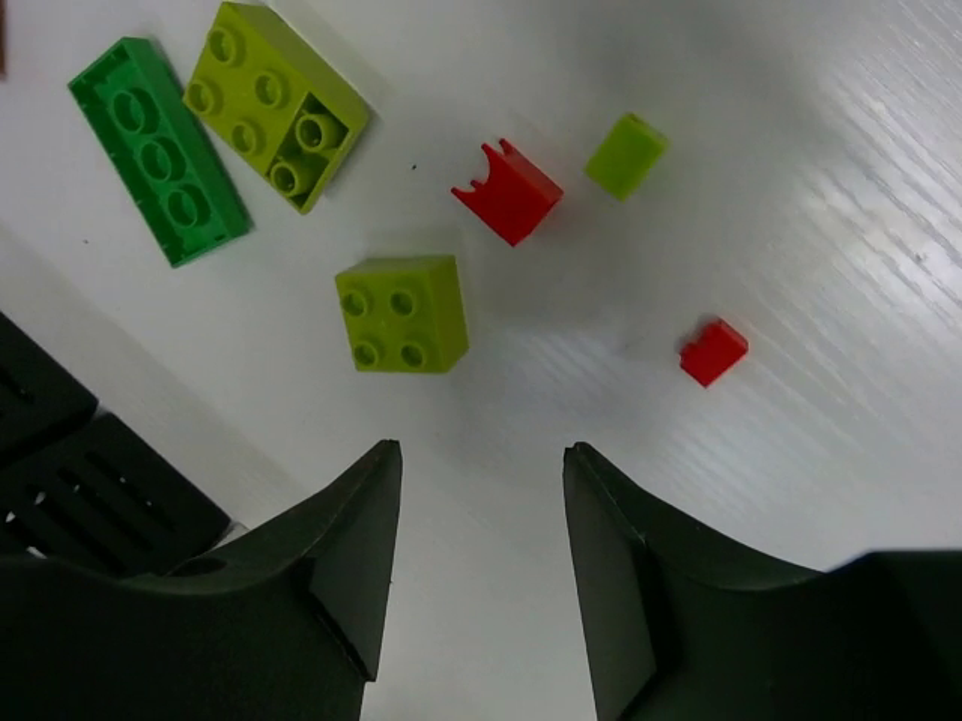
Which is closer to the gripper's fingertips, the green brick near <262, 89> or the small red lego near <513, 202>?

The small red lego.

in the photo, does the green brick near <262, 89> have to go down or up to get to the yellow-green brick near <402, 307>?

Down.

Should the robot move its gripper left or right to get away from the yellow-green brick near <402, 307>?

Right.

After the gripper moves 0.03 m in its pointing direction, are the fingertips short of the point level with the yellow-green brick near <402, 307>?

Yes.

